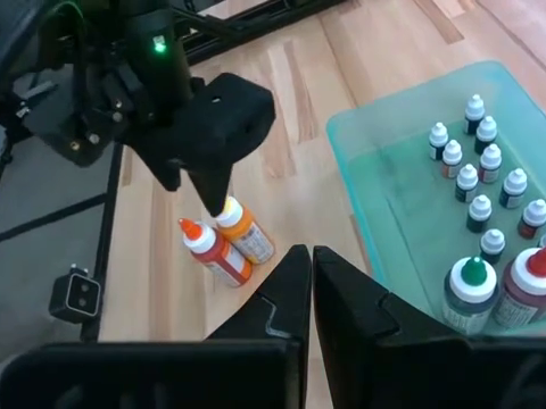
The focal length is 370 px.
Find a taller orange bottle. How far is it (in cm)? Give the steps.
Location: (241, 231)
Endpoints: (232, 244), (255, 220)
Span in the image = √((255 - 232)² + (244 - 220)²) = 33 px
Actual span ≈ 3.2 cm
Distance from the camera = focal length × actual span / span in the image = 370 × 3.2 / 33 = 35.9 cm
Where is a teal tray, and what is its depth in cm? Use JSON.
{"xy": [411, 215], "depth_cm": 38.6}
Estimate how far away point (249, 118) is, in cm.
22.3
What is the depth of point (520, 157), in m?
0.378
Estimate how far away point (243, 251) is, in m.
0.387
